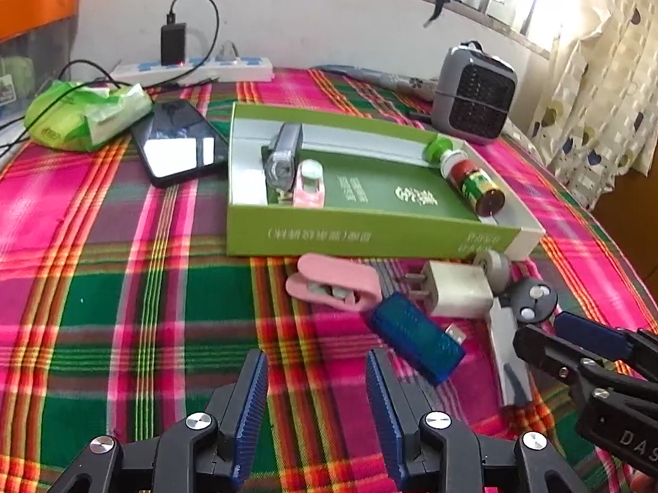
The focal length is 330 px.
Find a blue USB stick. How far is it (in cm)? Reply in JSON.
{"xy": [417, 337], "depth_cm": 15.7}
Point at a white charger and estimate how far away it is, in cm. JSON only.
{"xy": [455, 289], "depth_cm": 17.5}
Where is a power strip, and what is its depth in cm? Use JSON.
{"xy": [204, 72], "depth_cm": 38.9}
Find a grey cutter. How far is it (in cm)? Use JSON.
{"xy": [506, 353], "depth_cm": 16.2}
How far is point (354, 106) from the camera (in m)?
0.407
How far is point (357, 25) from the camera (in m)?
0.478
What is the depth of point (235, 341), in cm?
15.4
